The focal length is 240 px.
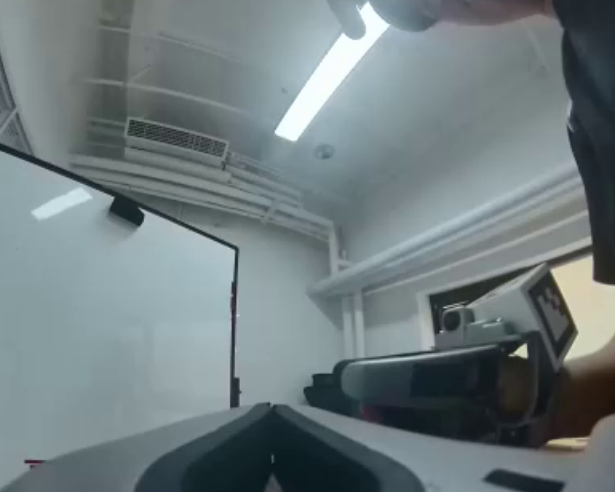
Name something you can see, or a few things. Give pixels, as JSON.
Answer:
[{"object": "whiteboard", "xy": [31, 339]}]

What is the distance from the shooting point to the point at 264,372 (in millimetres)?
2116

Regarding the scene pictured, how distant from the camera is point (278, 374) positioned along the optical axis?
2197 mm

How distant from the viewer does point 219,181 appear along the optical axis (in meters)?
2.208

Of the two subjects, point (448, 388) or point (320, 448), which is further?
point (448, 388)

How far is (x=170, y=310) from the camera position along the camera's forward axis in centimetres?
71.0

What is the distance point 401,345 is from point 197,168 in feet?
8.581

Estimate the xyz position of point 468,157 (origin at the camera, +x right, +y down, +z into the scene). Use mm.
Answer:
(1484, -844, 2056)

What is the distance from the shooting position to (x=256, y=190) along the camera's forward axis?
2426 millimetres

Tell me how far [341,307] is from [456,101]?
2534 mm

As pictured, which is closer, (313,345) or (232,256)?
(232,256)

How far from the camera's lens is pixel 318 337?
268.3 centimetres

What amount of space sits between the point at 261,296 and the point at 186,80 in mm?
2201

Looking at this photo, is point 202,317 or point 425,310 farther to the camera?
point 425,310

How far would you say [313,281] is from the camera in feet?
9.759

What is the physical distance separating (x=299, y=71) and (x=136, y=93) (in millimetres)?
1441

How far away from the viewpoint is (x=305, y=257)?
9.986 ft

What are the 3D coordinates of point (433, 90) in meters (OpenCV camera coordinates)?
(1.144, -1.411, 1.957)
